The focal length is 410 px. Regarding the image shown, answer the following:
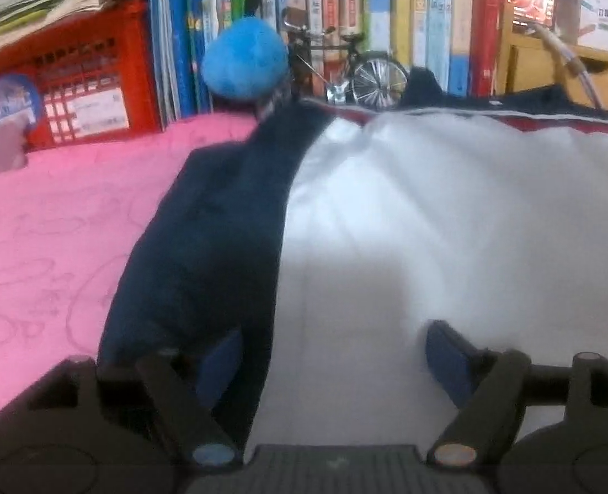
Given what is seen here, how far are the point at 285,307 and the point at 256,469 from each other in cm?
10.3

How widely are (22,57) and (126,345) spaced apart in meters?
0.361

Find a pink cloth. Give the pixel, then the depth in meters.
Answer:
(6,253), 0.228 meters

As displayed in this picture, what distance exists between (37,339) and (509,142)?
0.283m

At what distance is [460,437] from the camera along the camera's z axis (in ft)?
0.195

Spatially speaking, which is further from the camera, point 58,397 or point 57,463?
point 58,397

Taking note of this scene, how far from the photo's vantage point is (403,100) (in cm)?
31.0

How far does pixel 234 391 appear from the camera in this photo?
0.130 m

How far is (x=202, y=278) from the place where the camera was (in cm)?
16.6

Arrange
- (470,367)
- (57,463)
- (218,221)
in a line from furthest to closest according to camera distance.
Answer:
(218,221)
(470,367)
(57,463)

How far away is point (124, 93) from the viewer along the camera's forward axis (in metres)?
0.349

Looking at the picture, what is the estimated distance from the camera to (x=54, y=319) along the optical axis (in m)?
0.178

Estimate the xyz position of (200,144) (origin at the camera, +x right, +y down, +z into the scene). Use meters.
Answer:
(-0.089, -0.087, 0.338)

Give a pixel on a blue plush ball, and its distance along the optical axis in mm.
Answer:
(246, 60), 312 mm

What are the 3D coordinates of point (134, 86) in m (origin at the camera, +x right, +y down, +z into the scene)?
(-0.163, -0.149, 0.347)

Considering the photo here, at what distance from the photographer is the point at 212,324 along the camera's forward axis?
0.486 ft

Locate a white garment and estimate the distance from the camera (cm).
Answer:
(475, 220), 17.5 cm

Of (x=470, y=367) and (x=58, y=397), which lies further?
(x=470, y=367)

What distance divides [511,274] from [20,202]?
1.162 ft

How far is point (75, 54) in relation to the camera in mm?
322

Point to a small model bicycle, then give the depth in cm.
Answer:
(348,65), 37.8 cm
